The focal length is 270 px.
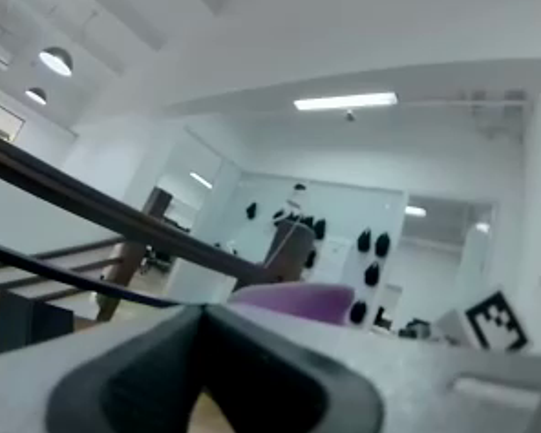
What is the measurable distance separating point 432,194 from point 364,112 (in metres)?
1.662

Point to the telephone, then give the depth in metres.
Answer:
(28,320), 0.287 metres

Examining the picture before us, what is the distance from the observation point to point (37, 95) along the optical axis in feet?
14.762

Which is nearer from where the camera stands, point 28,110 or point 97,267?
point 97,267

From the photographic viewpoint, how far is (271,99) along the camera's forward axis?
2.254 metres

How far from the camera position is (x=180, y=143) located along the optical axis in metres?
4.178

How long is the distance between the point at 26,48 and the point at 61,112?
1862 mm

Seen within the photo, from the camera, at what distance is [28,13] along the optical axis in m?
3.053

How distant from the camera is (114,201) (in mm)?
653

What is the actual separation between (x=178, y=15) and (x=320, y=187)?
3485mm

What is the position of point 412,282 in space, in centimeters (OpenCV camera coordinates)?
(295.2, 138.7, 580.1)

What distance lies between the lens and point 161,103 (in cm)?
297.6

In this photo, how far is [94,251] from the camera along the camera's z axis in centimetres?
206.0

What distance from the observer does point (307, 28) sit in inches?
81.23

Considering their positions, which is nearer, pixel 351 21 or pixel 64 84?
pixel 351 21

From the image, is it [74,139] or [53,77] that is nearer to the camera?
[53,77]

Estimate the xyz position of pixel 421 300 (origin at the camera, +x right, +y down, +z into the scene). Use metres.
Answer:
(3.084, 1.726, 5.613)

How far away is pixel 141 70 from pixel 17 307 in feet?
16.546
